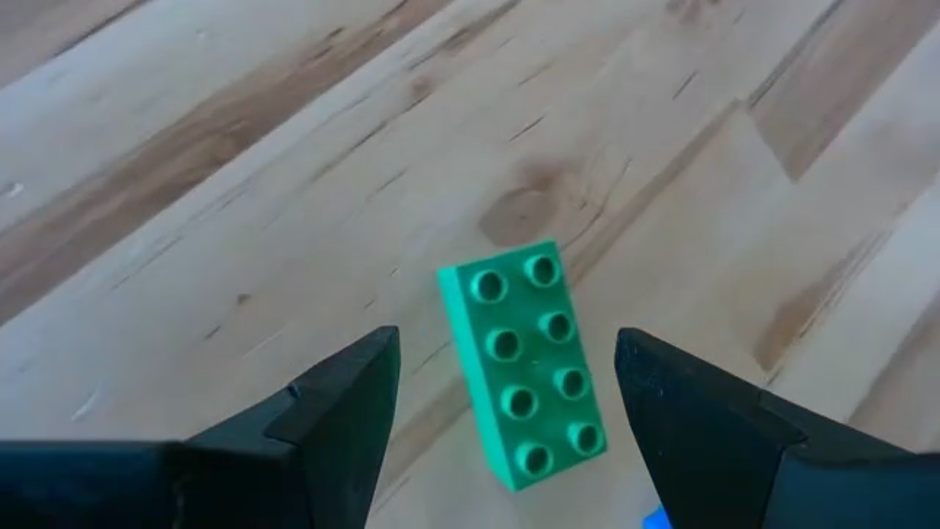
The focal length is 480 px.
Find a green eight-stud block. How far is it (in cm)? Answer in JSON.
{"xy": [528, 365], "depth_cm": 12.9}
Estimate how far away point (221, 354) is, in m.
0.124
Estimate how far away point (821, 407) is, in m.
0.191
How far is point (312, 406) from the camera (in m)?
0.068
